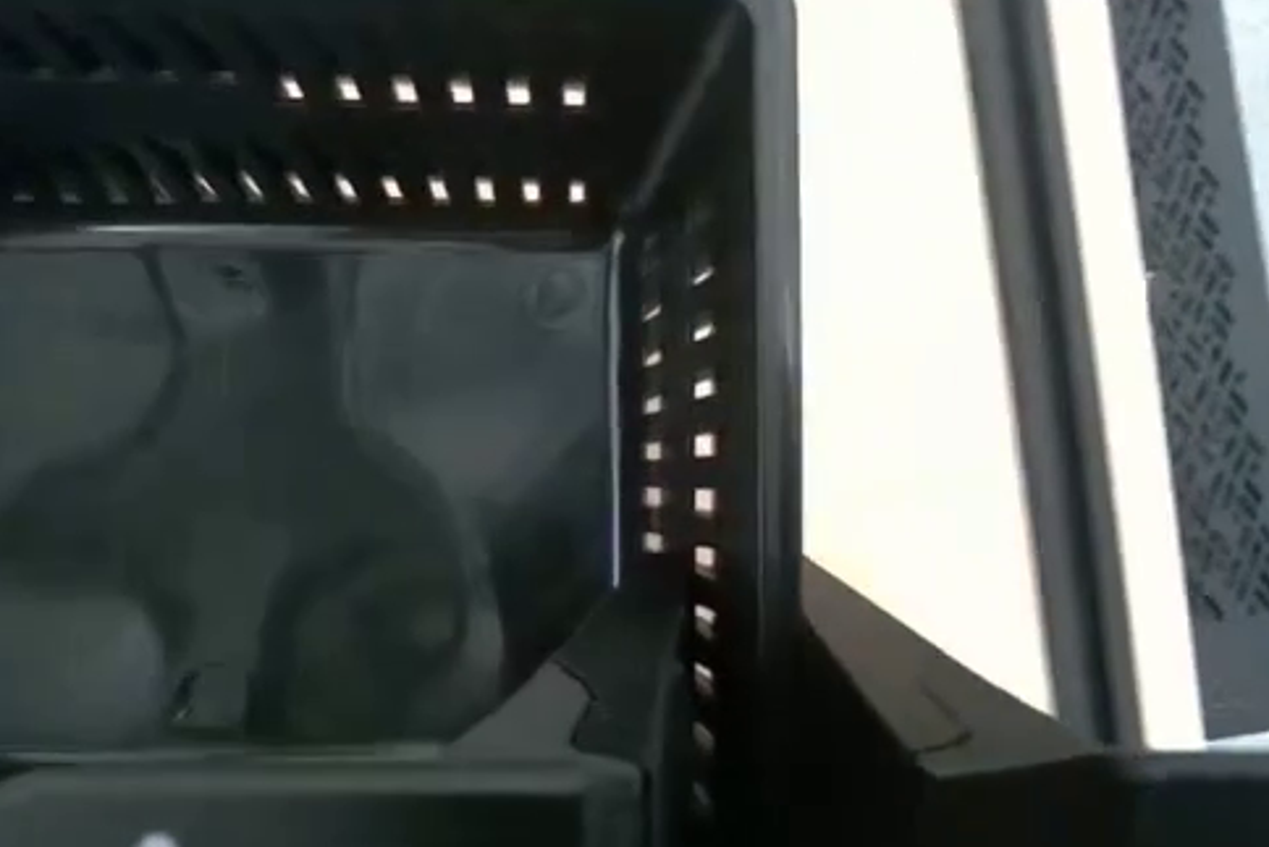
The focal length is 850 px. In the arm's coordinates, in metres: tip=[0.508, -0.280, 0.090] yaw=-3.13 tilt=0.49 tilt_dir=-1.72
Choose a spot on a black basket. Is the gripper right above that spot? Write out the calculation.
Black basket: at (292, 342)
Going straight down, the gripper lands at: (715, 584)
Gap right in the image ≈ -0.067 m
Gap up in the image ≈ 0.040 m
Image right, in the arm's axes = (cos(yaw), sin(yaw)) = (cos(-3.13), sin(-3.13)) = (-1.000, -0.012)
Image up, in the arm's axes = (-sin(yaw), cos(yaw)) = (0.012, -1.000)
Move = gap right · image right + gap up · image up = -0.067 · (-1.000, -0.012) + 0.040 · (0.012, -1.000) = (0.067, -0.039) m
New position = tip + move = (0.508, -0.280) + (0.067, -0.039) = (0.575, -0.319) m
Length of the move = √(0.067² + (-0.039)²) = 0.078 m
Lined up (within 0.02 m)? 0.078 ≥ 0.02, so no
